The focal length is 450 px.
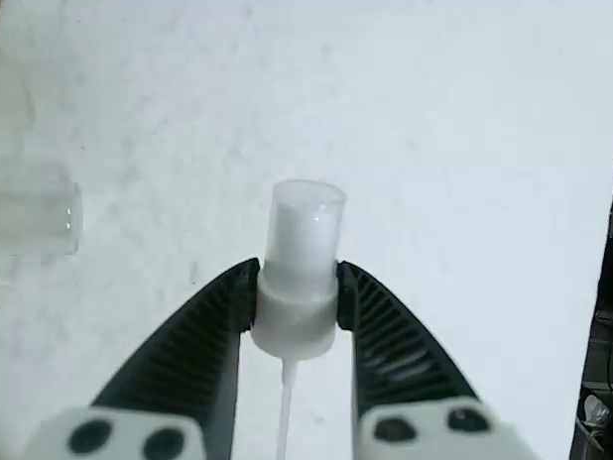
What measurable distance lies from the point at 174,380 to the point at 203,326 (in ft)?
0.060

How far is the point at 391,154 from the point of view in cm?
35.0

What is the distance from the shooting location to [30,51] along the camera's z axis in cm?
27.5

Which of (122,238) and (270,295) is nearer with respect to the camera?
(270,295)

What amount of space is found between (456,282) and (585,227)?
0.506 ft

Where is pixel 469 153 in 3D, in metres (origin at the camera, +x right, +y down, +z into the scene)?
(0.138, -0.065, 0.375)

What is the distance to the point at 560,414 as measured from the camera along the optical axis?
396mm

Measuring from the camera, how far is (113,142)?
287 mm

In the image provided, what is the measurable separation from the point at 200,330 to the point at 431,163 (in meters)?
0.297

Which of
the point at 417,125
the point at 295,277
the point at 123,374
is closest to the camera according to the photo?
the point at 123,374

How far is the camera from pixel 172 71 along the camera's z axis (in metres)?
0.300

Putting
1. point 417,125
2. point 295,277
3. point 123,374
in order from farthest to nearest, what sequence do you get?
1. point 417,125
2. point 295,277
3. point 123,374

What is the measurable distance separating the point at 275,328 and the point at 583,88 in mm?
428

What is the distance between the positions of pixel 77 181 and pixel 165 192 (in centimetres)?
5.1

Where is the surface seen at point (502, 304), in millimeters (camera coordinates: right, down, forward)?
(168, 64, 380)

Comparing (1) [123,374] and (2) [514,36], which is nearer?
(1) [123,374]

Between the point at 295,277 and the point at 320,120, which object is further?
the point at 320,120

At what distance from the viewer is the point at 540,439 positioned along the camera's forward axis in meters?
0.388

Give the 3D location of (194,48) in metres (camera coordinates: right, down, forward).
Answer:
(-0.075, -0.123, 0.305)

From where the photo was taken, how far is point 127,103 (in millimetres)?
291

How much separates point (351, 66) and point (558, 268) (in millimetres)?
259

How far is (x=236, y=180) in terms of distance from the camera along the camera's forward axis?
1.020 feet

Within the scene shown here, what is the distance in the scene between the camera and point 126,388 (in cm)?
8.8
